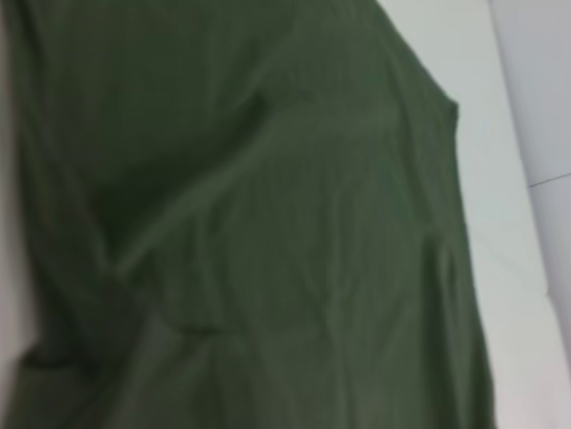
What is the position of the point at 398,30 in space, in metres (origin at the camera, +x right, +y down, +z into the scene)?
(0.114, -0.187, 0.619)

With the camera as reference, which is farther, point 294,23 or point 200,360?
point 294,23

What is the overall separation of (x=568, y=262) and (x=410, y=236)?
0.481 m

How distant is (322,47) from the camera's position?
1.494ft

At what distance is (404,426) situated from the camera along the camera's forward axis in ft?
1.292

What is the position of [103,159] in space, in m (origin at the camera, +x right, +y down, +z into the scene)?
(-0.074, -0.022, 0.247)

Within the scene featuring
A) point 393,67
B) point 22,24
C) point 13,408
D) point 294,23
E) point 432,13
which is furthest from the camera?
point 432,13

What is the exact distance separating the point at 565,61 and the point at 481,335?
1.935ft

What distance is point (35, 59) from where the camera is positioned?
0.767 ft

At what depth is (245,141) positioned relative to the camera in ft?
1.097

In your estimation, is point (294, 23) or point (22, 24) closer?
point (22, 24)

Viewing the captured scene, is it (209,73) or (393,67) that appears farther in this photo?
(393,67)

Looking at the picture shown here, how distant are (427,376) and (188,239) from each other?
244 millimetres

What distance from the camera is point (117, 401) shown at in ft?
0.665

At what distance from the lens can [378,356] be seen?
0.392 meters

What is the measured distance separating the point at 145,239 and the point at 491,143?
0.667 meters

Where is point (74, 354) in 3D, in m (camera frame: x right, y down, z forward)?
(-0.070, 0.047, 0.203)

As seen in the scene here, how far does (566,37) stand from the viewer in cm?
95.9

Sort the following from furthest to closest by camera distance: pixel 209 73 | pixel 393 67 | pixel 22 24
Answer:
pixel 393 67 → pixel 209 73 → pixel 22 24

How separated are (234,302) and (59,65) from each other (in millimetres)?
130

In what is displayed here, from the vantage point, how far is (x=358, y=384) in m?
0.363

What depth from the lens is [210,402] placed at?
0.259 m

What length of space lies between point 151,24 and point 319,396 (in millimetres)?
210
